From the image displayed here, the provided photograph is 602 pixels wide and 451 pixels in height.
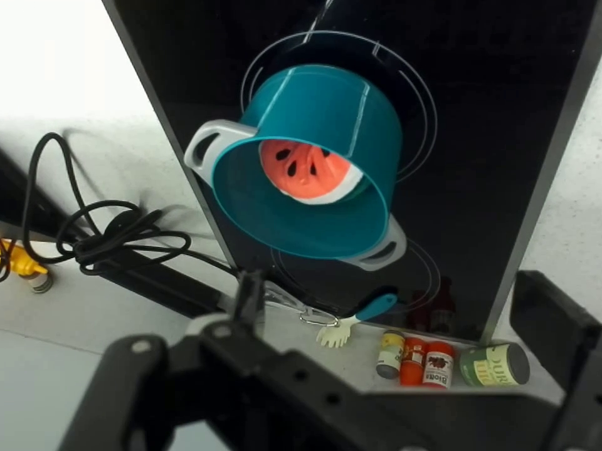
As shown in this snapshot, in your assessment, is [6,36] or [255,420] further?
[6,36]

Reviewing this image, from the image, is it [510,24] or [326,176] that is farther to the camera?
[326,176]

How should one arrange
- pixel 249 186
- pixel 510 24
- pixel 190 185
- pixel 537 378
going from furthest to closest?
pixel 537 378, pixel 190 185, pixel 249 186, pixel 510 24

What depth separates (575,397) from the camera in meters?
0.085

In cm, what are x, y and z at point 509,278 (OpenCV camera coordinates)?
(19.2, 4.9, 42.5)

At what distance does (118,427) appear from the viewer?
8.4cm

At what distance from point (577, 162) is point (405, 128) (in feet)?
0.382

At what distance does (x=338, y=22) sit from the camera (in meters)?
0.273

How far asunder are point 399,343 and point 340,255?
30.0cm

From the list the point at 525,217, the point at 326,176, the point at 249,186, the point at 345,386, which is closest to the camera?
the point at 345,386

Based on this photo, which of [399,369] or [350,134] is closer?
[350,134]

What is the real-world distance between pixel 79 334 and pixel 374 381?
44.3 centimetres

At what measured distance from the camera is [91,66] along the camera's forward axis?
0.357 meters

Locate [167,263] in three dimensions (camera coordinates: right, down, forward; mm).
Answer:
(-178, 51, 613)

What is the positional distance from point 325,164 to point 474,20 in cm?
11.5

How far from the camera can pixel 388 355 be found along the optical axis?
567 millimetres

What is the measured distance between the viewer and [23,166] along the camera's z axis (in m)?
0.507

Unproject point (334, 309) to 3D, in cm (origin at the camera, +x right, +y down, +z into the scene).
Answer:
(4.3, 10.7, 58.7)

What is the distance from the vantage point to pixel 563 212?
351 mm

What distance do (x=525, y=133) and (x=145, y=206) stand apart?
377mm

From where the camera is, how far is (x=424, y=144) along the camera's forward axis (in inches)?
13.00

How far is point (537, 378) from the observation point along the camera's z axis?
55.9cm

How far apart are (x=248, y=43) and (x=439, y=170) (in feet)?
0.542
